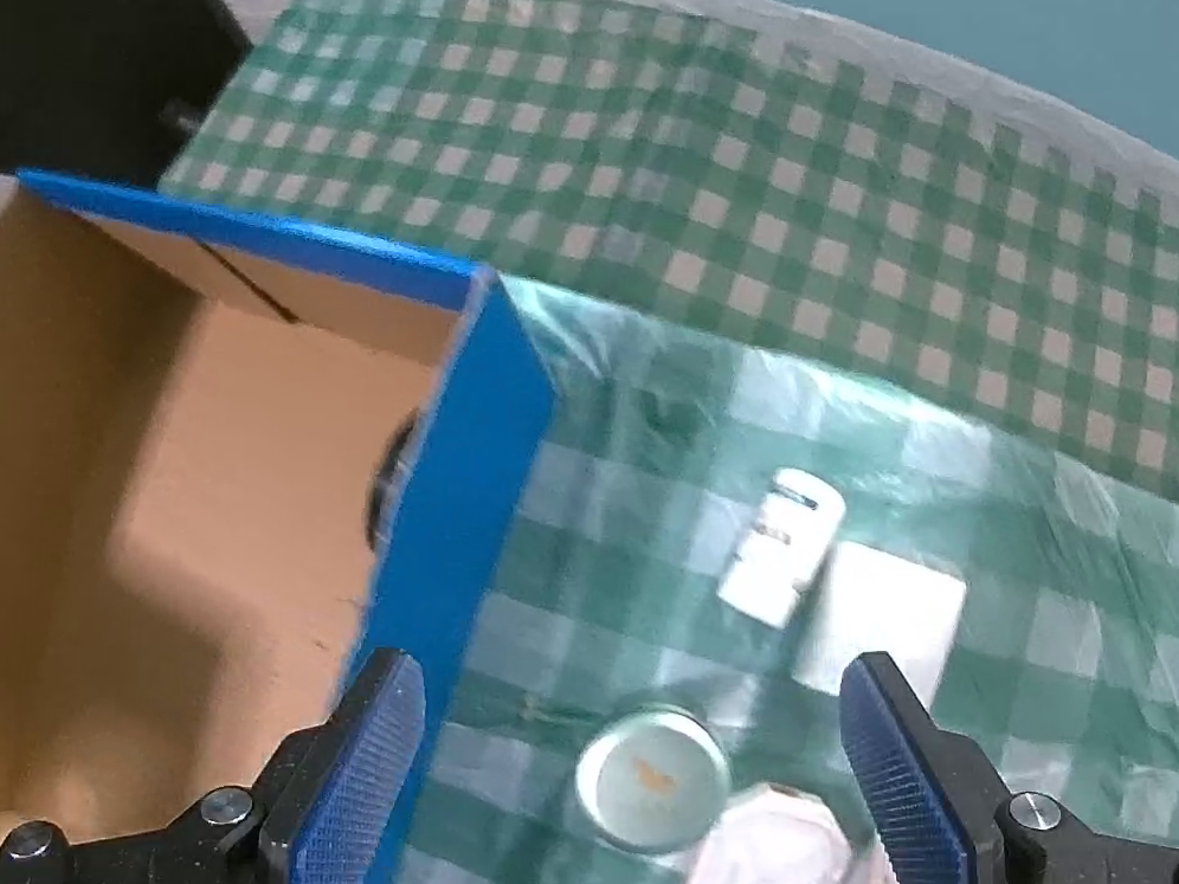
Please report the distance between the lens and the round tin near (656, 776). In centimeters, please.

The round tin near (656, 776) appears at a camera distance of 18.8 cm.

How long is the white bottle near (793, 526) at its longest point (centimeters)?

Along its longest axis, the white bottle near (793, 526) measures 5.1 cm.

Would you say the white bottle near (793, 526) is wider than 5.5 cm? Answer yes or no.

no

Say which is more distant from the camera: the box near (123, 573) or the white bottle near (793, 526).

Out of the box near (123, 573) and the white bottle near (793, 526), the one further from the camera is the box.

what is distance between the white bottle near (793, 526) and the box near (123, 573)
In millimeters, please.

The real-world distance between the white bottle near (793, 526) and the box near (123, 573) is approximately 287 mm.

